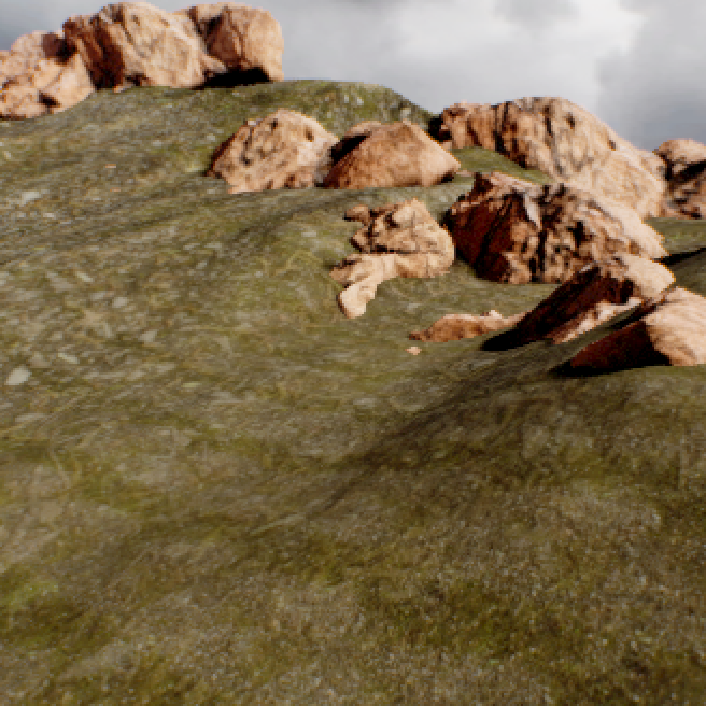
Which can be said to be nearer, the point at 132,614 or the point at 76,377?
the point at 132,614

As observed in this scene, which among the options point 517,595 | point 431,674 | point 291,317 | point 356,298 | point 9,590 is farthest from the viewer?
point 356,298

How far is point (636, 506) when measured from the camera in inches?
411

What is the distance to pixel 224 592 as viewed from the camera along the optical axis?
441 inches

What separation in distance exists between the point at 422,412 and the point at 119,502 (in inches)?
291

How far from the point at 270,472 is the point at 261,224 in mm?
24650

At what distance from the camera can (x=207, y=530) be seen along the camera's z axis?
44.2ft

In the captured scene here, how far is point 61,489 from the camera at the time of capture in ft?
53.1

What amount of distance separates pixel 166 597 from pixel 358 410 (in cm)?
878

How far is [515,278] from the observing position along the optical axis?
35367 millimetres

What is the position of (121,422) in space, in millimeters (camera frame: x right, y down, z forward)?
(-6427, 1952, 20073)

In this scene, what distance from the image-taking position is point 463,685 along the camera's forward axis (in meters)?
8.62

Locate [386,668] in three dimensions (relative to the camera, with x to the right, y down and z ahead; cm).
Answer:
(47, 417, 917)

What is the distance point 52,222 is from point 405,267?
86.3ft

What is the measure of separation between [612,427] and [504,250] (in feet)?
82.9

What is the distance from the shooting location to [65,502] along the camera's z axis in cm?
1559

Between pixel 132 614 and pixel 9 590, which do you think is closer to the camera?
pixel 132 614

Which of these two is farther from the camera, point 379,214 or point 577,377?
point 379,214

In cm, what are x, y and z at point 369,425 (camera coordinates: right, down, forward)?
(48, 186, 1797)

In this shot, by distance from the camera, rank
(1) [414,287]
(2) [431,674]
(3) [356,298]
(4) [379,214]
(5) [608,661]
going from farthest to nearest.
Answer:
(4) [379,214] → (1) [414,287] → (3) [356,298] → (2) [431,674] → (5) [608,661]

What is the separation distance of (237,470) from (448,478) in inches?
231

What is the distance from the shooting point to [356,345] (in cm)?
2646

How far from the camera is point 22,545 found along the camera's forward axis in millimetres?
14034
